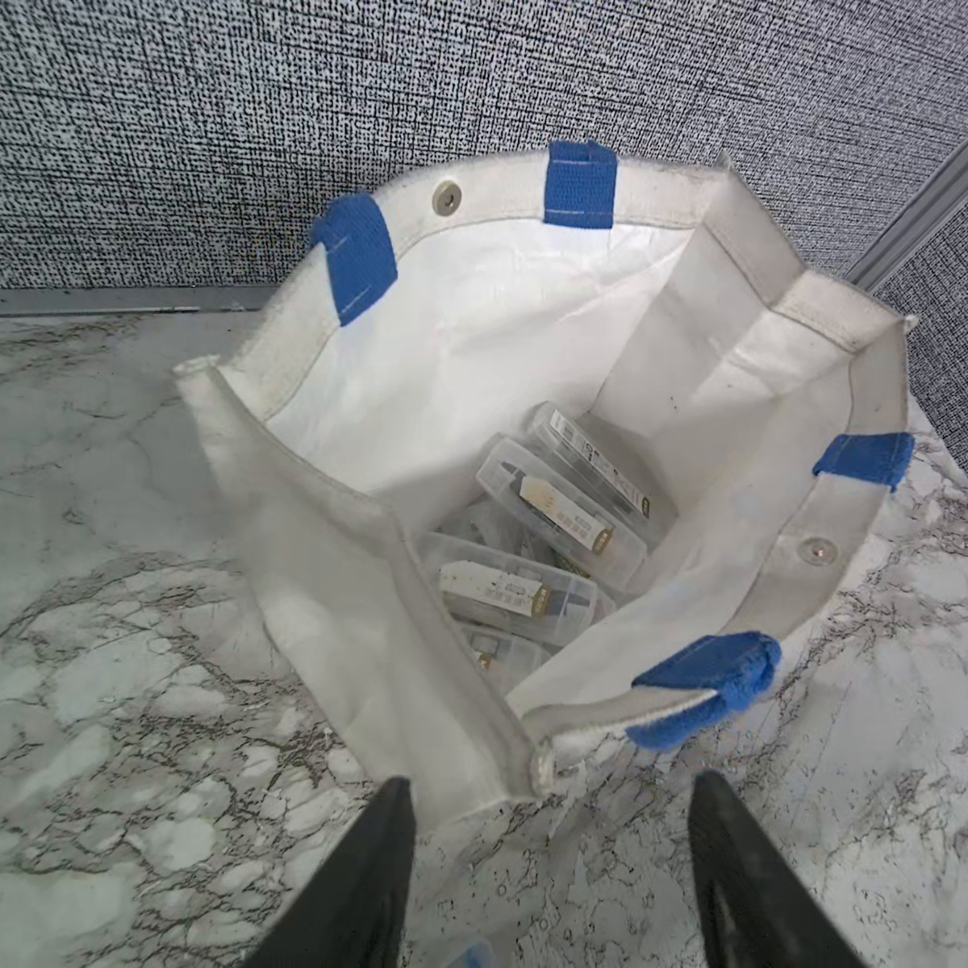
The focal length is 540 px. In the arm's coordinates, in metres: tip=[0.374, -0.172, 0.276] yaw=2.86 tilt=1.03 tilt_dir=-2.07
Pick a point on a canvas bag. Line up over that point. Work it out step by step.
Canvas bag: at (604, 284)
Going straight down, the gripper lands at: (389, 820)
Gap right in the image ≈ 0.073 m
Gap up in the image ≈ 0.258 m
Image right, in the arm's axes = (cos(yaw), sin(yaw)) = (cos(2.86), sin(2.86)) = (-0.961, 0.278)
Image up, in the arm's axes = (-sin(yaw), cos(yaw)) = (-0.278, -0.961)
Move = gap right · image right + gap up · image up = 0.073 · (-0.961, 0.278) + 0.258 · (-0.278, -0.961) = (-0.142, -0.228) m
Target = tip + move = (0.374, -0.172) + (-0.142, -0.228) = (0.232, -0.400) m
Distance to move = √((-0.142)² + (-0.228)²) = 0.269 m
Lined up before the move (within 0.02 m)? 0.269 ≥ 0.02, so no
